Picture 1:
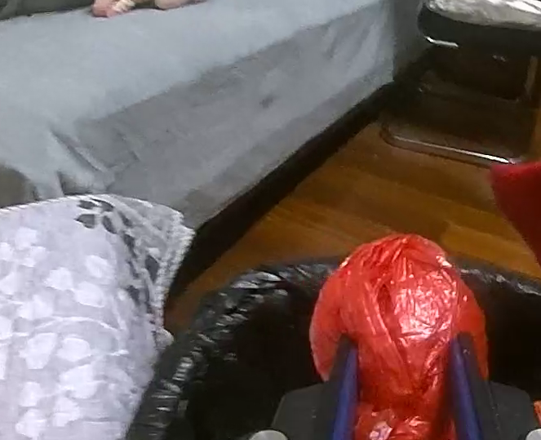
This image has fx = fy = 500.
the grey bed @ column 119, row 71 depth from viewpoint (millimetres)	781
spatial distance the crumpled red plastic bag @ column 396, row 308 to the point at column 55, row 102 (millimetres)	698
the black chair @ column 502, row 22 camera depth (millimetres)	1178
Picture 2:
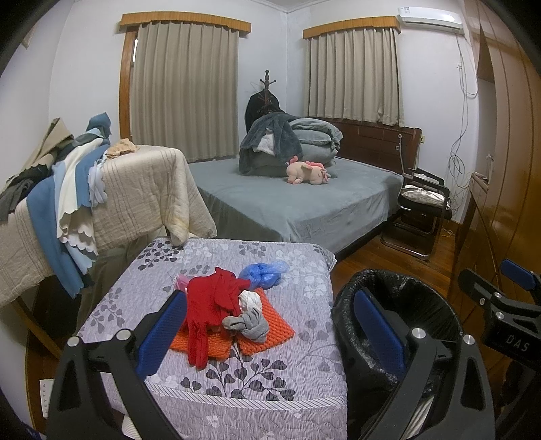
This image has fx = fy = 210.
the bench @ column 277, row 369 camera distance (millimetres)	298
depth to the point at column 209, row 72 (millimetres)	2033
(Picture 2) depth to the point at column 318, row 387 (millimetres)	262
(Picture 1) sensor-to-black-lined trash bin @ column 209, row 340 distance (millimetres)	269
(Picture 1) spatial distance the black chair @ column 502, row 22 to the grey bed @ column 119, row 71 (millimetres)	1003
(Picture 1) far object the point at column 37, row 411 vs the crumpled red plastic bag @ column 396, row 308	point at column 37, row 411
